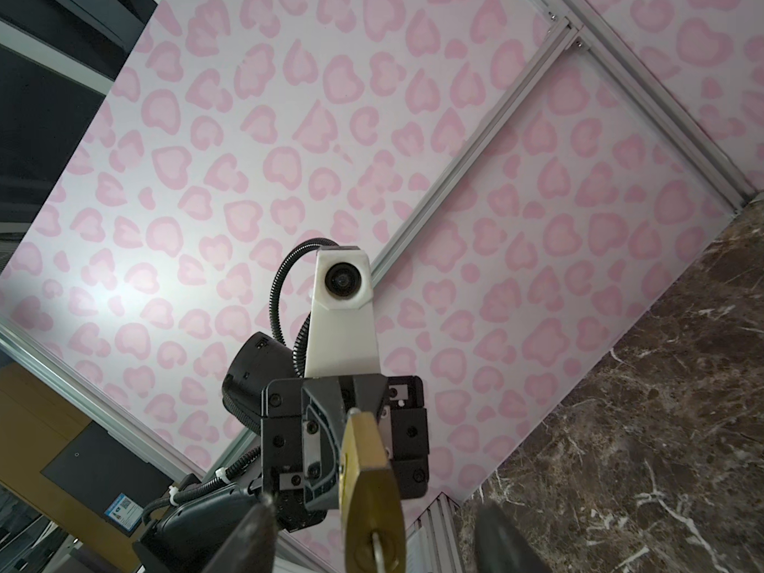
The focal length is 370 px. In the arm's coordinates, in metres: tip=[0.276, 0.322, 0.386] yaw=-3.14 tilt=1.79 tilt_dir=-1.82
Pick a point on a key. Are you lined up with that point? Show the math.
Key: pixel (378, 552)
Spot straight below the gripper: below the image
Offset right in the image ≈ -0.006 m
Offset up in the image ≈ 0.003 m
Image right, in the arm's axes = (cos(yaw), sin(yaw)) = (cos(-3.14), sin(-3.14)) = (-1.000, -0.002)
Image up, in the arm's axes = (-sin(yaw), cos(yaw)) = (0.002, -1.000)
Move = offset right · image right + offset up · image up = -0.006 · (-1.000, -0.002) + 0.003 · (0.002, -1.000) = (0.006, -0.003) m
New position = tip + move = (0.276, 0.322) + (0.006, -0.003) = (0.282, 0.319) m
Distance to move = √(0.006² + (-0.003)²) = 0.007 m
Lined up (within 0.02 m)? 0.007 < 0.02, so yes
